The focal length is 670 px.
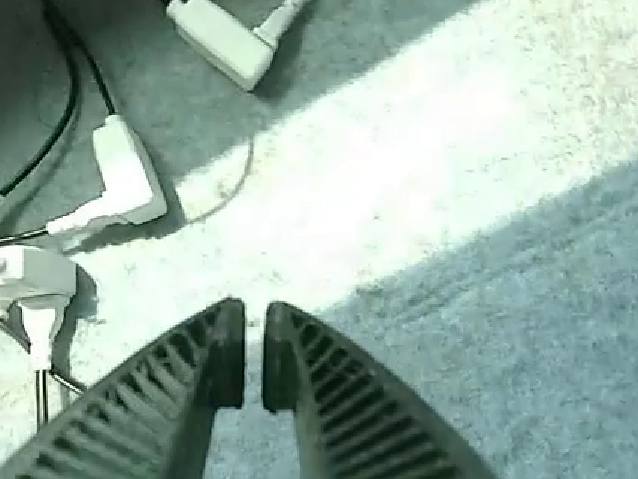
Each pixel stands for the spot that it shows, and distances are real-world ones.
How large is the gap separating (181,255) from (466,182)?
0.491ft

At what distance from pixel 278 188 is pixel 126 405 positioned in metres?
0.260

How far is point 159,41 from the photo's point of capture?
1.225 ft

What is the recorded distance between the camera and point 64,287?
34.6cm

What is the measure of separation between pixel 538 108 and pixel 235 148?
0.153 m

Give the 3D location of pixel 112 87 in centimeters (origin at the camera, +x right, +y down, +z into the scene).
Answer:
(-11.7, -8.7, 37.5)

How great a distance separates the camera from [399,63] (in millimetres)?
343

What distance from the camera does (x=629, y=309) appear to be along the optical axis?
1.000 feet

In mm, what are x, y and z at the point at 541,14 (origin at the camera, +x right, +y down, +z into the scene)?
(110, -112, 332)

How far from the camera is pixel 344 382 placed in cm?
10.3

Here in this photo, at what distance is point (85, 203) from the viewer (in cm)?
36.7

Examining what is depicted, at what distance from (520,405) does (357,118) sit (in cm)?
15.6

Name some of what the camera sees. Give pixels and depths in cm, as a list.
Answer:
- single socket [221,39]: 32.8 cm
- outlet block [2,276]: 32.6 cm

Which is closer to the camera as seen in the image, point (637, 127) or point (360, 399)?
point (360, 399)

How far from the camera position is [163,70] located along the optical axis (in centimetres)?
37.0

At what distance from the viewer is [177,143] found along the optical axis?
362 mm

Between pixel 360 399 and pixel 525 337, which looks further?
pixel 525 337

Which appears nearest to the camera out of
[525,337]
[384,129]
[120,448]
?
[120,448]
